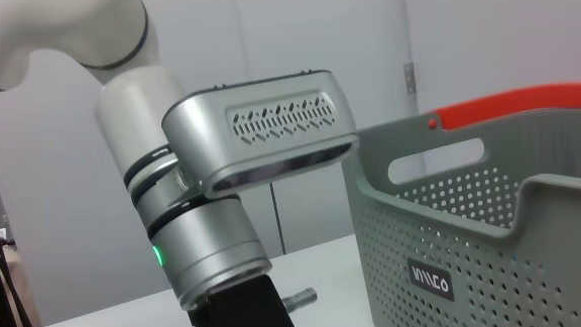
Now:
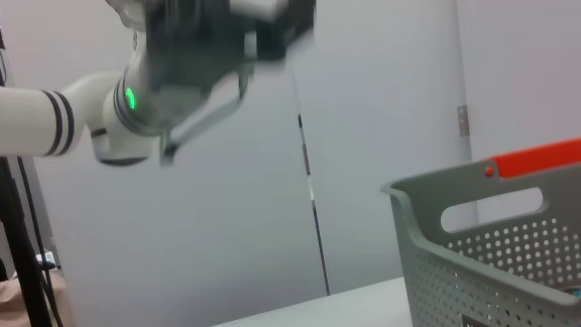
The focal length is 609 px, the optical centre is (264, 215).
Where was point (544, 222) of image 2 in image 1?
[485, 171]
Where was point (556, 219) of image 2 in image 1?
[497, 168]
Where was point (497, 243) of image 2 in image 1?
[442, 193]
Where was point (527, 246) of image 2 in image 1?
[469, 195]
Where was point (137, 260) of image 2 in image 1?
[92, 228]
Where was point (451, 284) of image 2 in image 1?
[396, 229]
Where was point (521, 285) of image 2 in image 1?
[461, 223]
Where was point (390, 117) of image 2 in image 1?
[340, 77]
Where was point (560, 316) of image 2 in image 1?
[495, 249]
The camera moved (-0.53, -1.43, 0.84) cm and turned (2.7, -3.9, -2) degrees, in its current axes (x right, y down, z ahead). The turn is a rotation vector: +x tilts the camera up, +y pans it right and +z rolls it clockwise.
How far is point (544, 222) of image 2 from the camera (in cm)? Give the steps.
Same point in image 1: (485, 171)
Lens distortion: small
With the camera's turn undone = (485, 171) rotated by (-2.7, 3.9, 2) degrees = (534, 208)
Shift in y = 208 - 222 = -14 px
Pixels from centre = 208 - 215 = -7 px
Depth = (focal length × move down - pixels from centre × move ahead) / shift = (609 × (-1.43) - (-7) × 0.84) / (-14) = (-870.87 - (-5.88)) / (-14) = -864.99 / (-14) = 61.8 cm
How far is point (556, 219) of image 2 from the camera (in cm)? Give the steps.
Same point in image 1: (497, 168)
Lens distortion: small
With the camera's turn undone = (497, 168) rotated by (-2.7, 3.9, 2) degrees = (546, 205)
Shift in y = 205 - 219 = -14 px
Pixels from centre = 205 - 215 = -10 px
Depth = (focal length × move down - pixels from centre × move ahead) / shift = (609 × (-1.43) - (-10) × 0.84) / (-14) = (-870.87 - (-8.4)) / (-14) = -862.47 / (-14) = 61.6 cm
